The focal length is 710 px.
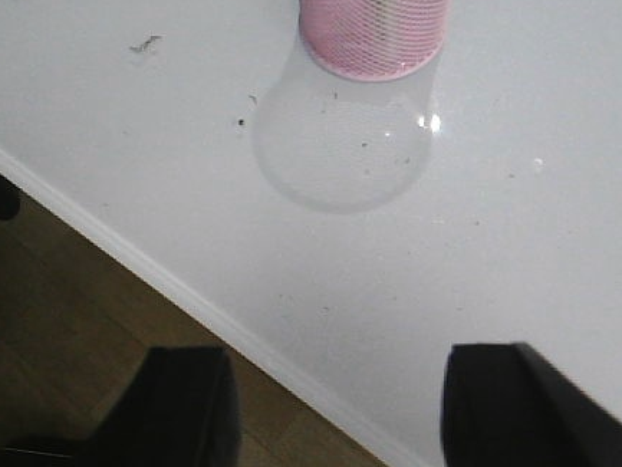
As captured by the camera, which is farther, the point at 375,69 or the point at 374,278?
the point at 375,69

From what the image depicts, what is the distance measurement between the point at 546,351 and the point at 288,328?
11.6cm

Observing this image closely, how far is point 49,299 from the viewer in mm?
1144

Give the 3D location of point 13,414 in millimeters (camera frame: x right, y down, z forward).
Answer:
(-439, 267, 1072)

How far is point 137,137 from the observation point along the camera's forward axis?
14.45 inches

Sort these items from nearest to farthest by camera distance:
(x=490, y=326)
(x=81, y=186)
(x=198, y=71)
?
(x=490, y=326)
(x=81, y=186)
(x=198, y=71)

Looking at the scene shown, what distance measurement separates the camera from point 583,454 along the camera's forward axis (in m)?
0.08

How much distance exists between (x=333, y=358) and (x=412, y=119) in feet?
0.43

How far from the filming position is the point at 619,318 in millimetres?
321

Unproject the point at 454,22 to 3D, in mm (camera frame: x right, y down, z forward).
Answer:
(80, -118, 392)

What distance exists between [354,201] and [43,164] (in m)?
0.16

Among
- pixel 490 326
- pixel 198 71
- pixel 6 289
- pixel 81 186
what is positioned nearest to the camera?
pixel 490 326

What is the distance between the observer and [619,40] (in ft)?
1.26

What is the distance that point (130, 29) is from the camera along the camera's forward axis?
0.40 meters

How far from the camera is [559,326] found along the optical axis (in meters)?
0.32

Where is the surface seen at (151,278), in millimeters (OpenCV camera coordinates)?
(-75, 21, 336)

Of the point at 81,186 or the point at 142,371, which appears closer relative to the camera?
the point at 142,371

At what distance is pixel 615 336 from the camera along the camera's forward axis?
317mm

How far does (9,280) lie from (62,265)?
85 millimetres

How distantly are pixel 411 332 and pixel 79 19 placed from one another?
0.834 feet

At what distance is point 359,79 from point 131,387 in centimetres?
29.8

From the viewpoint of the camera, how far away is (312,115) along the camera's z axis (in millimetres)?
369

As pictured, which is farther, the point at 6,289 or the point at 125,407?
the point at 6,289
